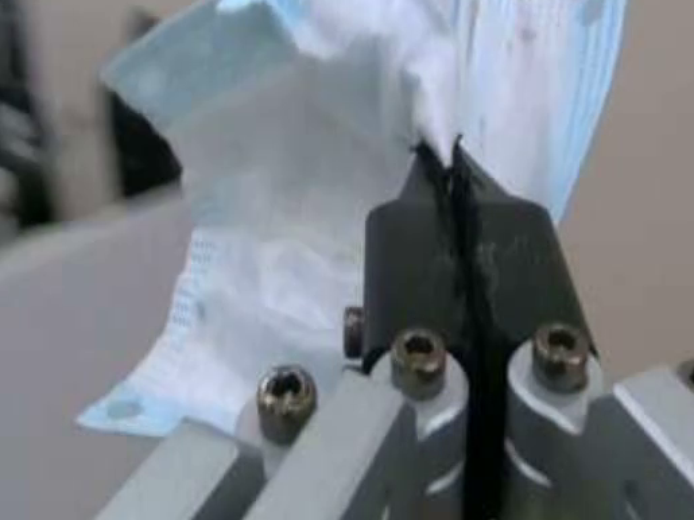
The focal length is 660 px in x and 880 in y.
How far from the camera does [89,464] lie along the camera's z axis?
2.771 feet

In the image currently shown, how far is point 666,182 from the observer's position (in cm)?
89.7

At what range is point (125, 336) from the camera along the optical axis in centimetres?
87.1

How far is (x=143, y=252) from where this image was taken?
2.890 ft

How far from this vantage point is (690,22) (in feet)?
2.725

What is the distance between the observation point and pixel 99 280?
0.836m

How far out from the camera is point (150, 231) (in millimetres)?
884

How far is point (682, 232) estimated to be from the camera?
900 millimetres
